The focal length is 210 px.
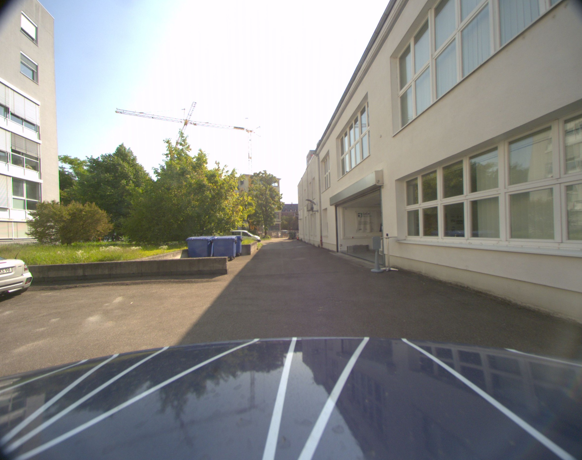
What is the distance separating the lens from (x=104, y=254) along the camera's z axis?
788 centimetres

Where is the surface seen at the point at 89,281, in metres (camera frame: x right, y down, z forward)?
(-6.30, 1.62, 6.80)

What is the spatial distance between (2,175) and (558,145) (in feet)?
84.3

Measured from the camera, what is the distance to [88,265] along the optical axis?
7189mm

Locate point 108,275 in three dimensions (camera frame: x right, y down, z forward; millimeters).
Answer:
(-5779, 1450, 6871)

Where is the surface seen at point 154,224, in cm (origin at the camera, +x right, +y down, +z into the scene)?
(-922, -40, 1461)

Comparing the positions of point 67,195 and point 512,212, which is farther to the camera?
point 67,195

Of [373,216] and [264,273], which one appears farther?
[373,216]

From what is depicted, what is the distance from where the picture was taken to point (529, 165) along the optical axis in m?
3.93

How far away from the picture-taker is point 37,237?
13.7m

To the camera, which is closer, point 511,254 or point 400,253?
point 511,254

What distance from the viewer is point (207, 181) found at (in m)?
15.4

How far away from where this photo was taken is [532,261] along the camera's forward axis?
3.56 meters

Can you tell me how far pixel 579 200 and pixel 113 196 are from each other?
112 ft

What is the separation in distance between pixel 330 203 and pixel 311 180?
706 centimetres

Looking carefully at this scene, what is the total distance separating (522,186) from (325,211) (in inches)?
572

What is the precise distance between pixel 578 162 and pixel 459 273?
264 centimetres

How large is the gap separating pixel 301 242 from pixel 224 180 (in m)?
15.1

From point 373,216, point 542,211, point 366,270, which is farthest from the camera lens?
point 373,216

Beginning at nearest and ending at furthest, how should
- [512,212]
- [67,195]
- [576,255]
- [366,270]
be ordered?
[576,255] < [512,212] < [366,270] < [67,195]

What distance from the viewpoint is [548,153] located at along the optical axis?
11.6 ft

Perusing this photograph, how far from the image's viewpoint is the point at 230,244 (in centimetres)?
1161

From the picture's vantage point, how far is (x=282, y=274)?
26.5 ft
